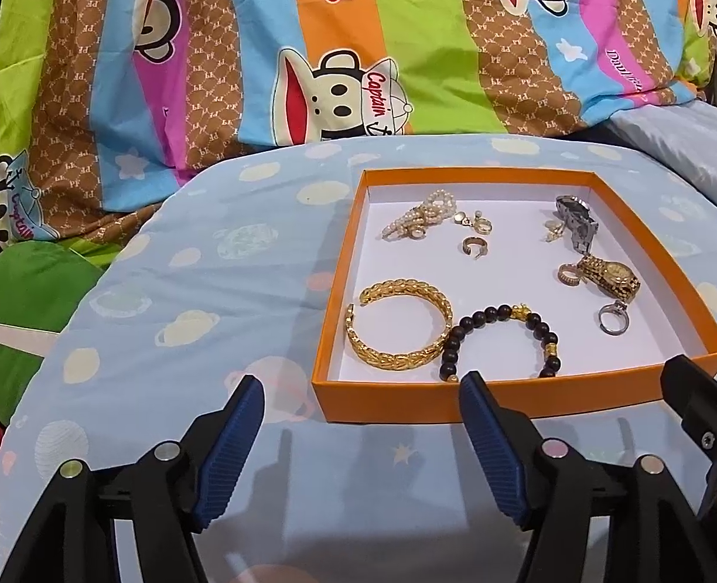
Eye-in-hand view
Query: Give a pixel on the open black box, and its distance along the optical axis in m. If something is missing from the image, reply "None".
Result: None
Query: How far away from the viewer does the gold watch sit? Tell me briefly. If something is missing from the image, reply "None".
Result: Estimated at 0.183 m.
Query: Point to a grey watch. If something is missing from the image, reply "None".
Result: (576, 222)
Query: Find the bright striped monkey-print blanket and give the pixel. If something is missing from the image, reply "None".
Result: (359, 20)
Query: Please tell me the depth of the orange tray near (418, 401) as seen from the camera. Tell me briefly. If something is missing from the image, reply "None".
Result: 0.136 m or so.
